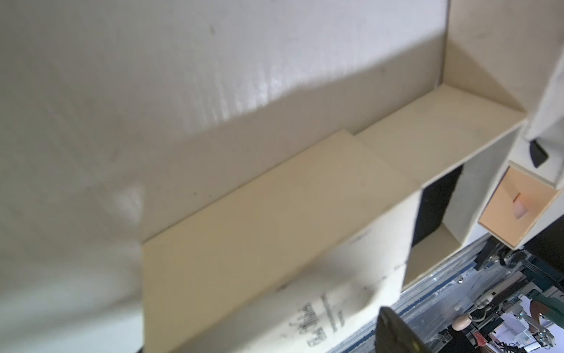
> I want to know how far the spot at pixel [148, 222] is from the camera. [mm] Roughly is fine. Answer in JSON.
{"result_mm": 73}
> Depth of the spot at pixel [21, 290] from the viewer in mm? Roughly is fine. Answer in JSON.
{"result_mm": 67}
> If I'm looking through this camera, how far away is the spot at pixel [21, 298] in mm? Roughly is fine. Answer in JSON.
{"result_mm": 68}
> Checking: how far is the spot at pixel [24, 252] from my camera right now in mm? Roughly is fine. Answer in JSON.
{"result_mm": 62}
